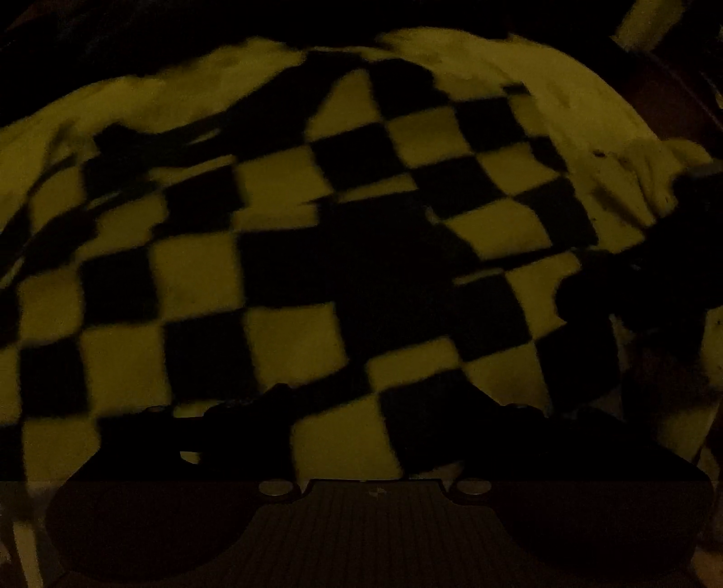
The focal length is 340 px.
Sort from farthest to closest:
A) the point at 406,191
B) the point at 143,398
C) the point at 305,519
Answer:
the point at 406,191 → the point at 143,398 → the point at 305,519

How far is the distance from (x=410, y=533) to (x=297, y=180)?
18.9 cm

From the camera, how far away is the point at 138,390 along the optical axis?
138mm

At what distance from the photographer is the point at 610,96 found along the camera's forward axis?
274 millimetres

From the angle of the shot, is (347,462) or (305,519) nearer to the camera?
(305,519)

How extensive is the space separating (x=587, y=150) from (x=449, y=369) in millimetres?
242

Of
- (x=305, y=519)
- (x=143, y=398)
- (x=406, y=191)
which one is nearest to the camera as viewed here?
(x=305, y=519)

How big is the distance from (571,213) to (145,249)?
276 mm

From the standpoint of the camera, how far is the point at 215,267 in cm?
16.6

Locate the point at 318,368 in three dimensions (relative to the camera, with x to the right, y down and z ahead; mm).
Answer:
(-25, 31, 158)

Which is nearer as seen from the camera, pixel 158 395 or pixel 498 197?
pixel 158 395

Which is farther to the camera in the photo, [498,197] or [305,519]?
[498,197]

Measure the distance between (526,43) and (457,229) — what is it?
0.354 meters

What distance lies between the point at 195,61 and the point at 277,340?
296mm

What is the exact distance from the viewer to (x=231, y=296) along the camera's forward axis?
0.534 ft

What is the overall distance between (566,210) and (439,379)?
0.498 feet

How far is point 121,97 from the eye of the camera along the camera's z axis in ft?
0.621

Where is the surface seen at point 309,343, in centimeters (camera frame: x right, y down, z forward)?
(-3.0, 2.0, 16.2)

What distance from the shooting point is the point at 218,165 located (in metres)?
0.187

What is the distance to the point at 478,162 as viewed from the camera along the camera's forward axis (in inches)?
8.15

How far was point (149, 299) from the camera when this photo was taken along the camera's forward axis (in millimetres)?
154

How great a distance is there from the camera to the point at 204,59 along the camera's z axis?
237 millimetres

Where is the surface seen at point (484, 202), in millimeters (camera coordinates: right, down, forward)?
(71, -63, 197)
